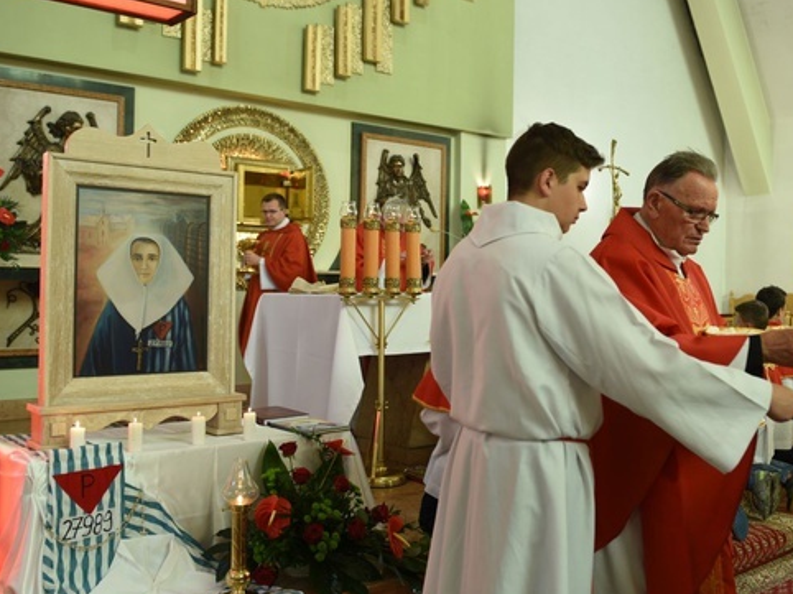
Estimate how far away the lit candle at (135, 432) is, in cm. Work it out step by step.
Opposite edges: (136, 417), (134, 452)
Actual size ≈ 13.0 cm
Size in pixels = √((136 - 134)² + (452 - 417)²) = 35 px
Focal length ≈ 920 px
Depth = focal length · actual size / size in pixels = 920 · 13.0 / 35 = 341.7 cm
